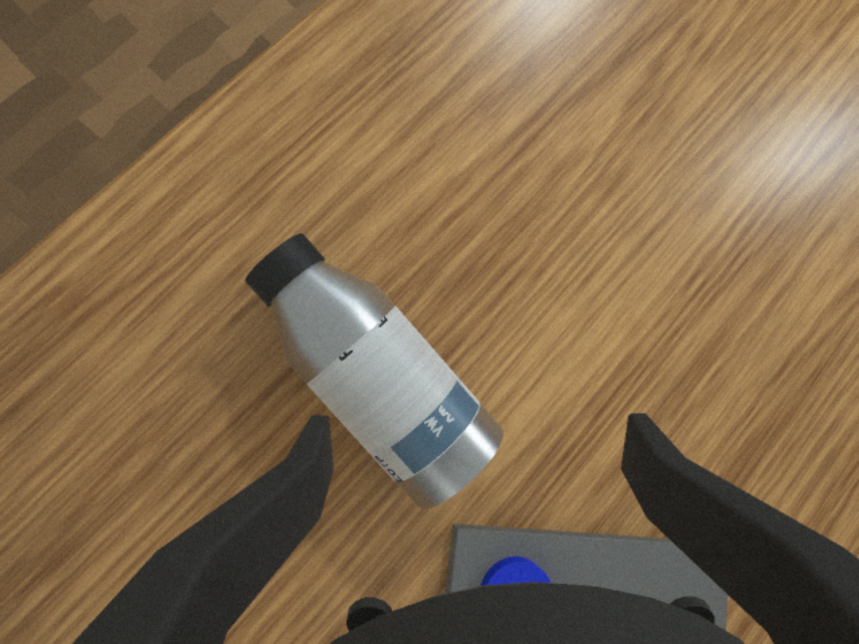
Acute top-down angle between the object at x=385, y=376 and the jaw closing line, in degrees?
48
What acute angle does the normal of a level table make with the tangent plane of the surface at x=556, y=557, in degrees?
90
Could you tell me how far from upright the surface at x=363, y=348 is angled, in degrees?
89
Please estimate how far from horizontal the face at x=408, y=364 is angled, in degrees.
23
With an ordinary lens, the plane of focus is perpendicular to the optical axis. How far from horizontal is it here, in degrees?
13
